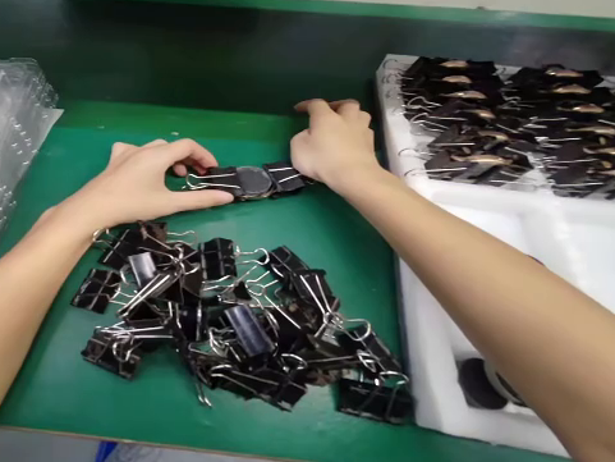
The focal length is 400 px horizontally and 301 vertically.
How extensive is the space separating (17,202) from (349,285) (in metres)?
0.309

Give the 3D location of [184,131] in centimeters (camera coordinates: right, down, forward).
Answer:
(-12.7, -14.2, 41.0)

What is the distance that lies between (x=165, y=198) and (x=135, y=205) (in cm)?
2.8

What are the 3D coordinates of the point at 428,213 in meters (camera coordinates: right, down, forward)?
(0.079, -0.020, 0.325)

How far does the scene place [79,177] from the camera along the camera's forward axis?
1.116 ft

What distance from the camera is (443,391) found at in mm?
327

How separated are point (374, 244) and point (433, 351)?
11.7 cm

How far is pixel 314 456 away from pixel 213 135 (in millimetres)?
362

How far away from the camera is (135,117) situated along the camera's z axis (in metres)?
0.392

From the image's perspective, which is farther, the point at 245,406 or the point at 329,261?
the point at 329,261

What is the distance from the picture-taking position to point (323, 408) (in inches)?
13.12

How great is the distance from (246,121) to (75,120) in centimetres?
19.2

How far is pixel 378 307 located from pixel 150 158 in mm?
244

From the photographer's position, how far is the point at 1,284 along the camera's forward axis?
0.740 ft

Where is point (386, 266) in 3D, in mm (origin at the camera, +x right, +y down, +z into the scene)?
(62, 37, 403)

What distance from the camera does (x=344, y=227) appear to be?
0.406 m

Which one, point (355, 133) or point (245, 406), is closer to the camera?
point (245, 406)

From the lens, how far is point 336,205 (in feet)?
1.349

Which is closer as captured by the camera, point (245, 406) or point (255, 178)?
point (245, 406)

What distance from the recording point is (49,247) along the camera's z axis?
0.249 meters

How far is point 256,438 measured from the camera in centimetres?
30.9
